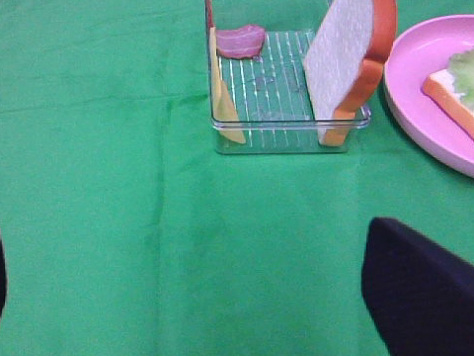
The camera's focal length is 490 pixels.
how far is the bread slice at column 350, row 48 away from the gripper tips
Close to 32.3 cm.
